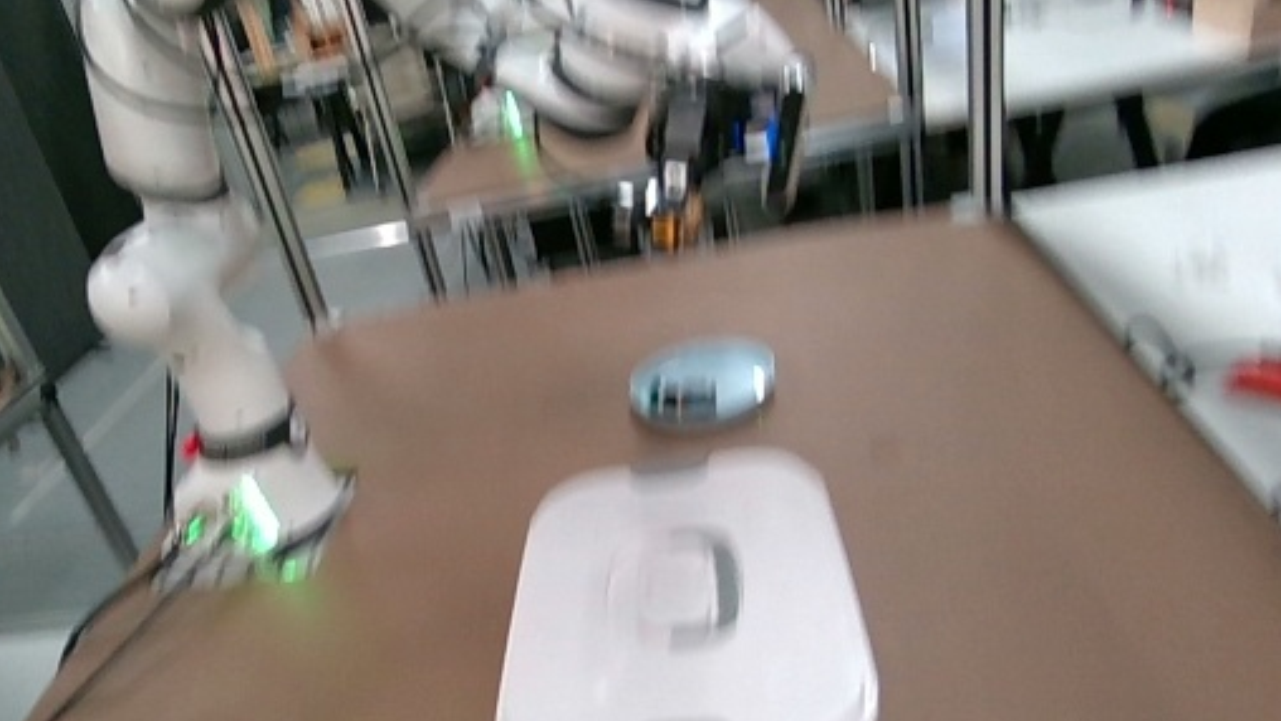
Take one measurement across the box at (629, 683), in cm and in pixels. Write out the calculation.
True size ~ 23.8 cm
Edges: (497, 703), (869, 649)
Size in pixels = sqrt((869 - 497)**2 + (703 - 649)**2) = 376 px
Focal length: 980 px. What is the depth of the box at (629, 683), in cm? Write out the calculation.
Distance = focal length * true size / size in pixels = 980 * 23.8 / 376 = 62.0 cm
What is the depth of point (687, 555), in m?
0.719
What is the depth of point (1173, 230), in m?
1.296
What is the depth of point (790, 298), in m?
1.411
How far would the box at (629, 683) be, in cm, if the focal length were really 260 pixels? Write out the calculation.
Distance = focal length * true size / size in pixels = 260 * 23.8 / 376 = 16.5 cm
